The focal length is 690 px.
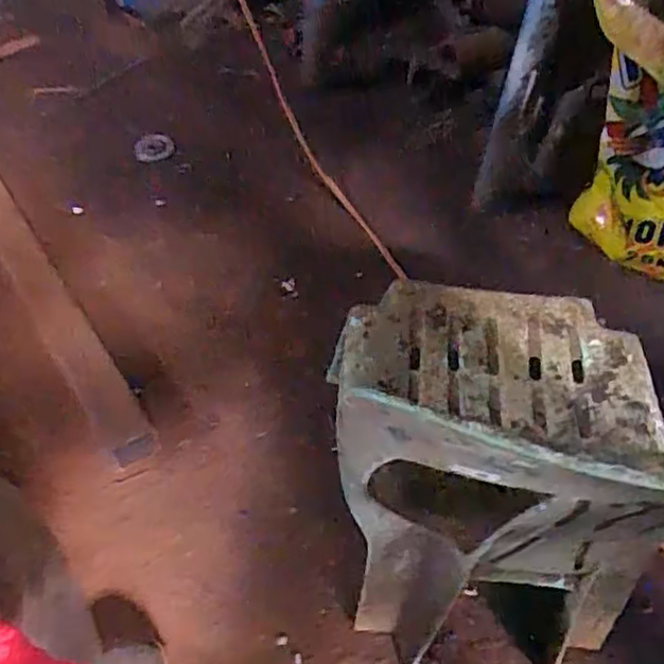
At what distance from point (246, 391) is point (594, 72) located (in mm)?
802

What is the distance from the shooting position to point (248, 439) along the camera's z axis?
97.7 cm

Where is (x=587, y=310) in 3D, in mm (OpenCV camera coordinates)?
(336, -29, 888)

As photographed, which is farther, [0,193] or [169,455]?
[0,193]

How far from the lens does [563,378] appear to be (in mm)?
849

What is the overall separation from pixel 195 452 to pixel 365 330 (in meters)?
0.302

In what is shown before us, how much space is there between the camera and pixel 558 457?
33.7cm

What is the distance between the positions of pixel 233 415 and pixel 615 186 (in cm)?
68.8

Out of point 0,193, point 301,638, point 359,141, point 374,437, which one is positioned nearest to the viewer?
point 374,437

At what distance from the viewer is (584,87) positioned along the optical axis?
117.0cm

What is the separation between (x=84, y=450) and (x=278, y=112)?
2.401 feet

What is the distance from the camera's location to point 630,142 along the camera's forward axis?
98.9cm

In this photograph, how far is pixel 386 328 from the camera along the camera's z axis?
0.876 metres

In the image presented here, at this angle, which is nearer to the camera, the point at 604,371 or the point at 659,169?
the point at 604,371

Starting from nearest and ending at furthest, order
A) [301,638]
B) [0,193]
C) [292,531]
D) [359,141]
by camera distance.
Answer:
[301,638] < [292,531] < [0,193] < [359,141]

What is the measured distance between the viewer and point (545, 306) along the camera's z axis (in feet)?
2.932

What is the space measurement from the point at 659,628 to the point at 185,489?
619 millimetres

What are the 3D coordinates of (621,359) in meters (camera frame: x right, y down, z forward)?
(0.360, 0.034, 0.839)

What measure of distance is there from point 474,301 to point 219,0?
110.5cm

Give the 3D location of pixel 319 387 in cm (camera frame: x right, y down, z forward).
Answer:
(-1.7, 8.1, 100.8)

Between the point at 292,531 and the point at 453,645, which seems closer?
the point at 453,645

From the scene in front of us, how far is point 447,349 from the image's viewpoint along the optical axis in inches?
33.91

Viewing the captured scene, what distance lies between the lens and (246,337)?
3.520ft
